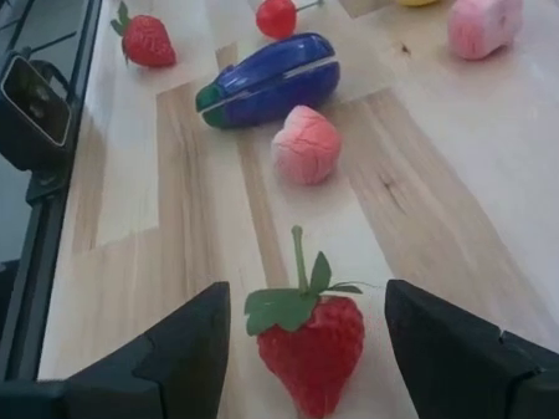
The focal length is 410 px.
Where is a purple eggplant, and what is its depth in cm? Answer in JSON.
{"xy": [272, 80], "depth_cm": 18.8}
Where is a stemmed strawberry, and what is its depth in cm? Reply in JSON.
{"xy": [307, 338], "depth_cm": 10.7}
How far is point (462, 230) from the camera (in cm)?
14.2
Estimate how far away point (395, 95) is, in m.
0.19
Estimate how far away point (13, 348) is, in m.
0.17
